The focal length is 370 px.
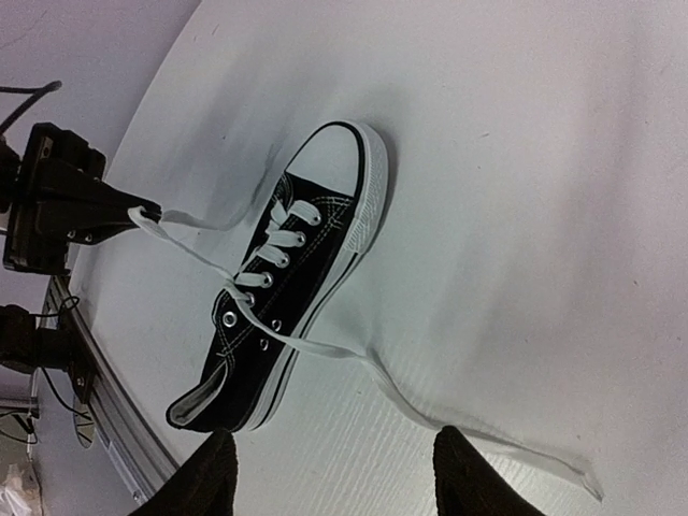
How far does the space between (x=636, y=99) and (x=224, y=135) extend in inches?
15.24

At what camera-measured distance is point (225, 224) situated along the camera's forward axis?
13.61 inches

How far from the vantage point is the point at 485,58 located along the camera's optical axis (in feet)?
0.777

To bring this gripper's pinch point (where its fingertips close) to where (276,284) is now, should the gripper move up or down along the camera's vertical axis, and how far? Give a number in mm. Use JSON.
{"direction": "up", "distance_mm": 35}

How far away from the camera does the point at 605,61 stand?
0.185 m

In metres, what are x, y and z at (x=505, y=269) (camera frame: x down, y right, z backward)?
(0.006, 0.100, -0.202)

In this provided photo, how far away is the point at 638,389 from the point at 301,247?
220mm

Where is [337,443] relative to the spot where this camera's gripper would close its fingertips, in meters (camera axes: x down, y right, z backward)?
(0.076, -0.002, -0.139)

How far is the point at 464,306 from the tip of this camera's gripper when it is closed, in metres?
0.140

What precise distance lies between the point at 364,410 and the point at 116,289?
39.5cm

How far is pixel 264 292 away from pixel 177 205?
0.239m

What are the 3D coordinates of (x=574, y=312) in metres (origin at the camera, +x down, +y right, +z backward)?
(0.030, 0.132, -0.175)

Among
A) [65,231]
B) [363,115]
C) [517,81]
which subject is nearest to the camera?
[65,231]

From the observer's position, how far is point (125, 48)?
0.534 metres

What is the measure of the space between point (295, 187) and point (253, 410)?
0.525 ft

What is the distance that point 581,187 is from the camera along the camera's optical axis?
0.186m

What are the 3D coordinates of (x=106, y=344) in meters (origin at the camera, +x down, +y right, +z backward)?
(0.120, -0.320, -0.442)

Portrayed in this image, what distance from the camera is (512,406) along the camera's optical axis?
0.595ft

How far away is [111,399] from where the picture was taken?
391 millimetres

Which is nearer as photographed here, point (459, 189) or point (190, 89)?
point (459, 189)

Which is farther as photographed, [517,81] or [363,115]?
[363,115]

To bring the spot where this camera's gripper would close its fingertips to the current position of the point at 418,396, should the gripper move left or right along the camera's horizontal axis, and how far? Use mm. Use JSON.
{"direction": "right", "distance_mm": 48}

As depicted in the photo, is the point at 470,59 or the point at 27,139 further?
the point at 27,139

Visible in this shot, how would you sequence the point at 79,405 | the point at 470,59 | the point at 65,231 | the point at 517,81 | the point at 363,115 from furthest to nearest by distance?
1. the point at 79,405
2. the point at 363,115
3. the point at 470,59
4. the point at 517,81
5. the point at 65,231

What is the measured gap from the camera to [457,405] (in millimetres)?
199

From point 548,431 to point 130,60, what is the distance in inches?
30.82

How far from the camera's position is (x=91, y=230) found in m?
0.222
